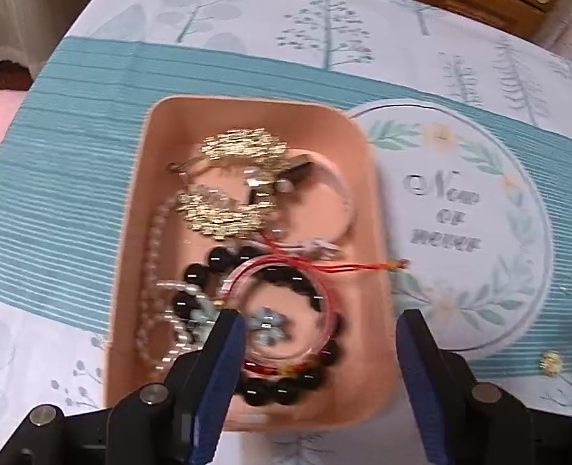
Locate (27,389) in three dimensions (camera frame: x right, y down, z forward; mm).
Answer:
(-152, 92, 179)

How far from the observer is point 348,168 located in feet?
0.789

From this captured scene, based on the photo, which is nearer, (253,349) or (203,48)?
(253,349)

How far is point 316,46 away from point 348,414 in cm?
28.5

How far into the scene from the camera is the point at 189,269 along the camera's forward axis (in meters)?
0.201

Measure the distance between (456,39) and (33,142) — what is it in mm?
407

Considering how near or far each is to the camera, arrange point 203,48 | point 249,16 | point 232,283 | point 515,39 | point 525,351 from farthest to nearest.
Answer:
point 515,39 > point 249,16 > point 203,48 > point 525,351 > point 232,283

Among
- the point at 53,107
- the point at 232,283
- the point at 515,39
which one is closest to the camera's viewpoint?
the point at 232,283

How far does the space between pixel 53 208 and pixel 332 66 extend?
0.789 ft

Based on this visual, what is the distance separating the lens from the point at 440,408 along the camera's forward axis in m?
0.074

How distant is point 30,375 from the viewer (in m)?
0.183

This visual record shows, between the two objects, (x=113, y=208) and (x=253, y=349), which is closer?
(x=253, y=349)

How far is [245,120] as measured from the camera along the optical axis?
0.769 ft

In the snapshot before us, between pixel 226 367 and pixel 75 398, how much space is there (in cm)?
14.4

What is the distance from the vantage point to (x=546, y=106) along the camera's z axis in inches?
13.03

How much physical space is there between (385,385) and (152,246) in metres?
0.145

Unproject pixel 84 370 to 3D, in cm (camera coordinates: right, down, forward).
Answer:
(-11.4, 7.8, 19.0)

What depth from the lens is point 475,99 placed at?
1.031 ft

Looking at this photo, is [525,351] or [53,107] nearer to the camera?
[525,351]

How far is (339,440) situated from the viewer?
0.629ft

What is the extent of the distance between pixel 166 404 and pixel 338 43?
324mm

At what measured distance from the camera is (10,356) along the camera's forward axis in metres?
0.184

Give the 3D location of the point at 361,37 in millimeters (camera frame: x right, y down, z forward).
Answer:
(67, -180, 326)
